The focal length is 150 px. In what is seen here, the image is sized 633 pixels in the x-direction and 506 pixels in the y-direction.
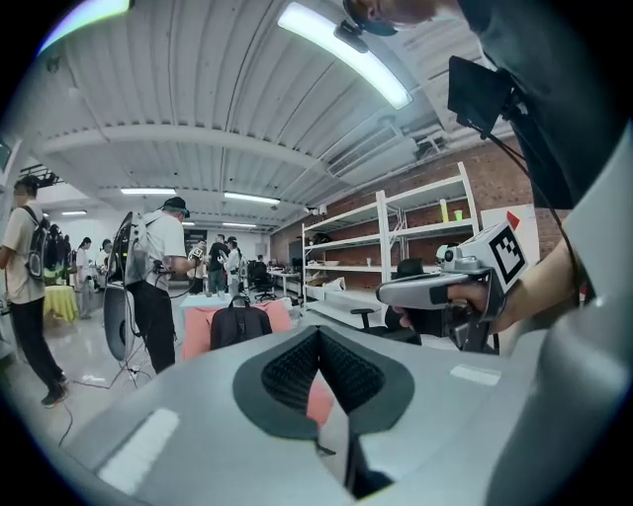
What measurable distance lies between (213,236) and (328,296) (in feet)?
17.967

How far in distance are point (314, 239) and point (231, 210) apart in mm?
3509

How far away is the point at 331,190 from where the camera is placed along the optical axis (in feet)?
11.912

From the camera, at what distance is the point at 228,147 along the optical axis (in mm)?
1702

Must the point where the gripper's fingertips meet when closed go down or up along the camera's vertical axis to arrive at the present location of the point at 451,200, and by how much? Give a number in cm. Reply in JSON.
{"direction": "up", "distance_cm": 75.6}

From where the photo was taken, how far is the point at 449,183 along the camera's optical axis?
1122 mm

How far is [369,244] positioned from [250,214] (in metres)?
4.579

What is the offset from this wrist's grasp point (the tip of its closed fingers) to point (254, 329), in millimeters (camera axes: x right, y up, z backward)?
(-290, -302, -510)

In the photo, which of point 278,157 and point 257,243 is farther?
point 257,243

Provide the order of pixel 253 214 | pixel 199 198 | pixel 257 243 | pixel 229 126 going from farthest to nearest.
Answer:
pixel 257 243 > pixel 253 214 > pixel 199 198 > pixel 229 126

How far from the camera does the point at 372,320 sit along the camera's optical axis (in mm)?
2189

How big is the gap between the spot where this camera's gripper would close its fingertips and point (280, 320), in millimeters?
927

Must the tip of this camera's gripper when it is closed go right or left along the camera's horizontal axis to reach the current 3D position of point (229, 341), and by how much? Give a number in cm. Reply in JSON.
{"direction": "left", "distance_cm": 38.2}

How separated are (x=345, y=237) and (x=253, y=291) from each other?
380.7cm

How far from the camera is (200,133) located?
1.377 m

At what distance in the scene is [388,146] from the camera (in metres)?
1.673

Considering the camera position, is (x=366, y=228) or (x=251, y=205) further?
(x=251, y=205)

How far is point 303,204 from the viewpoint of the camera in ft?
15.130

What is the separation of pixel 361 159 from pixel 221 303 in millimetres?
2789

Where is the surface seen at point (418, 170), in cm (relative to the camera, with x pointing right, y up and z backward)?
(162.2, 130.0, -191.3)

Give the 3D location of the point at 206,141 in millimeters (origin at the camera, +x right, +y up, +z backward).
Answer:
(-1485, 1510, -1481)

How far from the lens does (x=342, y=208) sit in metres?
3.374

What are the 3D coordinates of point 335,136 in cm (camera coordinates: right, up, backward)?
(29.8, 173.1, -189.7)

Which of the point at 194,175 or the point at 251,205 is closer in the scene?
the point at 194,175

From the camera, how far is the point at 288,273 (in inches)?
192.11

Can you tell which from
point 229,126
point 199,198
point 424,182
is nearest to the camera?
point 229,126

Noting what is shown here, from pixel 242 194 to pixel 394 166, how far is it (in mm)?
2963
